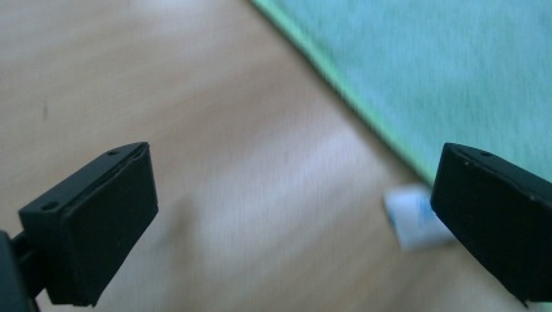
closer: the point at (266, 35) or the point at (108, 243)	point at (108, 243)
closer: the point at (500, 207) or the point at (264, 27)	point at (500, 207)
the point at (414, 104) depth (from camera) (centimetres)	13.5
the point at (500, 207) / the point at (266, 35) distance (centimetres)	13.0
